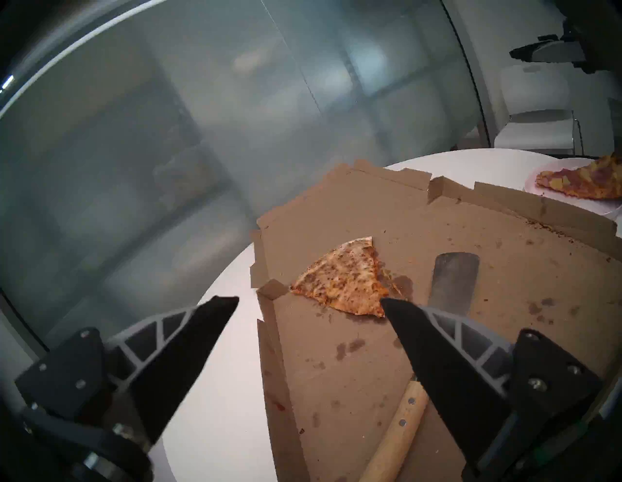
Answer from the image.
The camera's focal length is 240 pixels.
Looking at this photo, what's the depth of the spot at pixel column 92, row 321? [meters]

I'd say 0.670 meters.

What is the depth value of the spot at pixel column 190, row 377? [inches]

Somewhere near 3.1 inches.

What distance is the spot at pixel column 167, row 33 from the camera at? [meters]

Depth: 0.624 meters.

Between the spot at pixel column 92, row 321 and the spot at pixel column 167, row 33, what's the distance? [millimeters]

1002 millimeters

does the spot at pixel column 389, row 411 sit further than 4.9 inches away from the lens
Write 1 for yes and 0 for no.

1

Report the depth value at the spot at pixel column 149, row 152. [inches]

27.1 inches, roughly.

